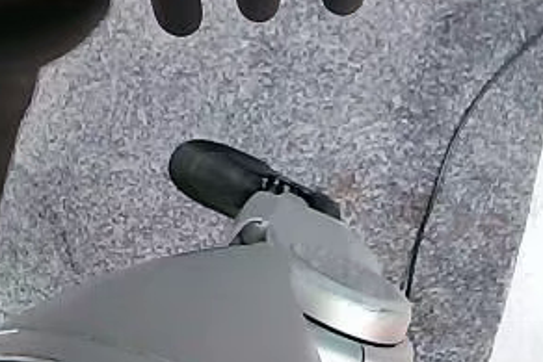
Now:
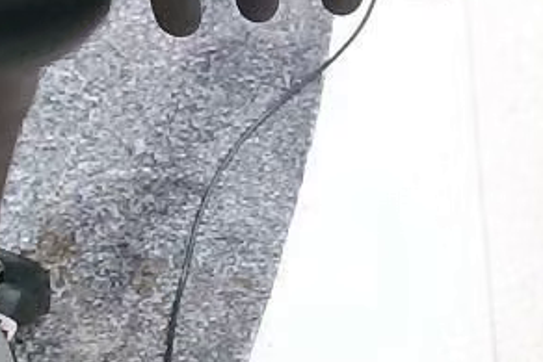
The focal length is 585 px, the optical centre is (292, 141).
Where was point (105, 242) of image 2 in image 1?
[378, 181]
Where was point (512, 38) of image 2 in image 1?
out of view
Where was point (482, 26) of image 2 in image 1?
out of view
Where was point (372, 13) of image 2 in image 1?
out of view
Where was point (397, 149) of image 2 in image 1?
out of view
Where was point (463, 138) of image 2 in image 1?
out of view
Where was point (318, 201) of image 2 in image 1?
out of view
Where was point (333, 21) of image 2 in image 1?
out of view
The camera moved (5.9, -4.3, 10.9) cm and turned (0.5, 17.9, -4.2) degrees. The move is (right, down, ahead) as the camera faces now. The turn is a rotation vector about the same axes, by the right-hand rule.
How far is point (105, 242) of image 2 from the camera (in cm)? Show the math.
In image 1: (378, 181)
Lens distortion: small
Without the rotation = (378, 181) rotated by (-0.5, -17.9, 4.2) degrees = (190, 186)
Shift in x = 190 - 105 = 85 px
Pixels from centre = 190 - 292 = -102 px
Depth = (focal length * move right - pixels from centre * move ahead) / shift = (585 * 5.9 - (-102) * 10.9) / 85 = (3451.5 - (-1111.8)) / 85 = 4563.3 / 85 = 53.7 cm
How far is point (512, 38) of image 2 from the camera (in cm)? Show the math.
In image 1: out of view, so can't triangulate
Depth: about 78.8 cm
